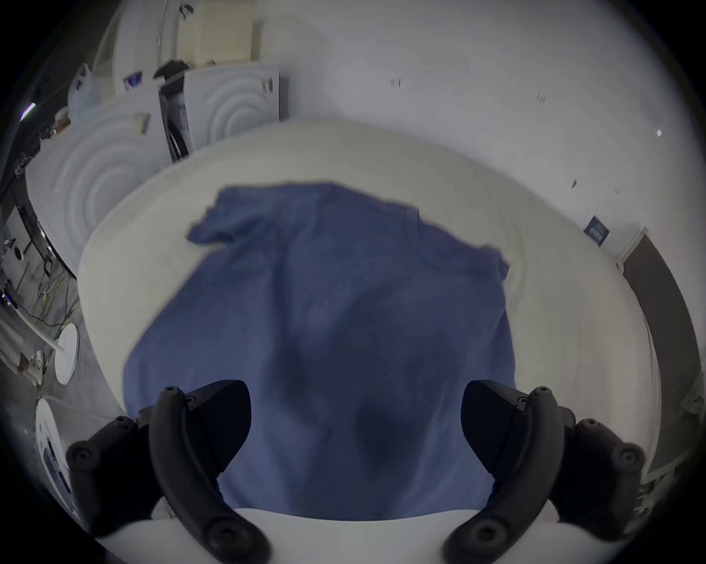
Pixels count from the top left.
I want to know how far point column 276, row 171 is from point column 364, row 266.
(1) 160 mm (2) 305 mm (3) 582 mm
(2) 305 mm

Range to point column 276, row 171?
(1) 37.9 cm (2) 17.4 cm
(1) 37.9 cm

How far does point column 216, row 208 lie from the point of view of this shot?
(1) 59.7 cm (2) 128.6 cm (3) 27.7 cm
(3) 27.7 cm

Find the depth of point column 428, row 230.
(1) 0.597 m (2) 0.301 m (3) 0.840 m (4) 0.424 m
(2) 0.301 m

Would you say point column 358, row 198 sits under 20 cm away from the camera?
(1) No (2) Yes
(1) No

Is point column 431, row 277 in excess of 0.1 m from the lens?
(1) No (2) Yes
(2) Yes

